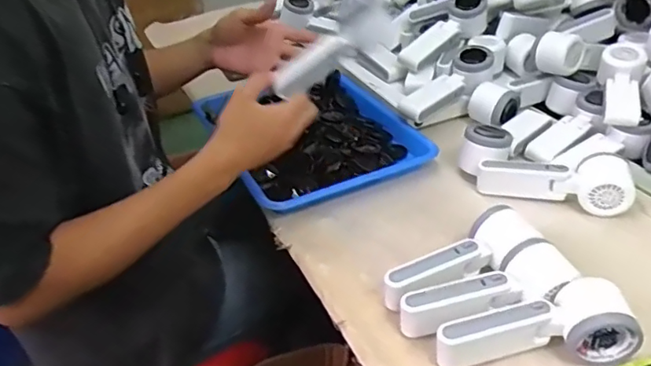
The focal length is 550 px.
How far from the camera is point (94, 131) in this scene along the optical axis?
1.994 feet

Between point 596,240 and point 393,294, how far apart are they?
9.89 inches

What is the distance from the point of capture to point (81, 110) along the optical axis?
0.568m

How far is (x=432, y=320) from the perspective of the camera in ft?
1.611

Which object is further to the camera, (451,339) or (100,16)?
(100,16)

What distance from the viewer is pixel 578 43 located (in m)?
0.781

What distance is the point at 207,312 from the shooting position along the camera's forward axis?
73.6cm

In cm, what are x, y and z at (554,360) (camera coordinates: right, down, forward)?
(19.8, 15.4, 47.2)

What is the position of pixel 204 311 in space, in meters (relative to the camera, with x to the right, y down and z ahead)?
(-0.161, 0.172, 0.730)

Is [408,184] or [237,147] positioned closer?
[237,147]

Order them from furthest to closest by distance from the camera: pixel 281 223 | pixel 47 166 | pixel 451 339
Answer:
1. pixel 281 223
2. pixel 47 166
3. pixel 451 339

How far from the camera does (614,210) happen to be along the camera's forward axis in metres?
0.617

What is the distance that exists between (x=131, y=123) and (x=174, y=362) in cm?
33.5

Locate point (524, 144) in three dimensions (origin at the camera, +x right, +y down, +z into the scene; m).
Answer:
(0.268, -0.051, 0.737)

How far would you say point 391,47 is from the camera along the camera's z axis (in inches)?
37.82

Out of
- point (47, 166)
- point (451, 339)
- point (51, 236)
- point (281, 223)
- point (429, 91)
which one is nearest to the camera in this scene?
point (451, 339)

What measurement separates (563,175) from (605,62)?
9.60 inches

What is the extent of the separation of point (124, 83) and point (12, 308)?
330mm

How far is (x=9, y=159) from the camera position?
50.2 centimetres

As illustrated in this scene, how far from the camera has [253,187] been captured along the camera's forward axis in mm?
670

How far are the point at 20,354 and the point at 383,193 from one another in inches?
36.94

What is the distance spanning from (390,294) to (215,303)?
309 millimetres

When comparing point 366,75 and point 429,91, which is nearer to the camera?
point 429,91
